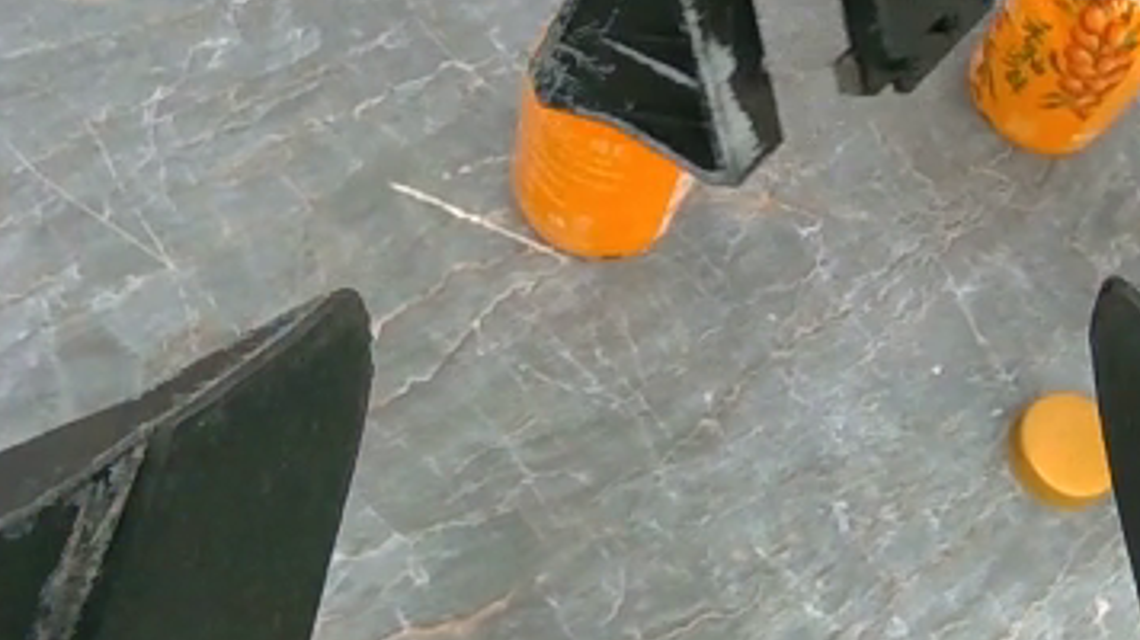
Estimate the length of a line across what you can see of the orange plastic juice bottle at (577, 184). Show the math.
Real size ~ 5.8 cm
Edge pixels: (516, 154), (668, 230)
Apparent size = sqrt((668 - 516)**2 + (230 - 154)**2) = 170 px
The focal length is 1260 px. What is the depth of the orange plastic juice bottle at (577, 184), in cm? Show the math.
Distance from the camera = focal length * real size / apparent size = 1260 * 5.8 / 170 = 43.0 cm
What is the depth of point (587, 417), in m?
0.415
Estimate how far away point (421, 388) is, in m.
0.407
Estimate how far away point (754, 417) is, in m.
0.429
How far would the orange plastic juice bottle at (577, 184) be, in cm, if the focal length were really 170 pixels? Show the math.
Distance from the camera = focal length * real size / apparent size = 170 * 5.8 / 170 = 5.8 cm
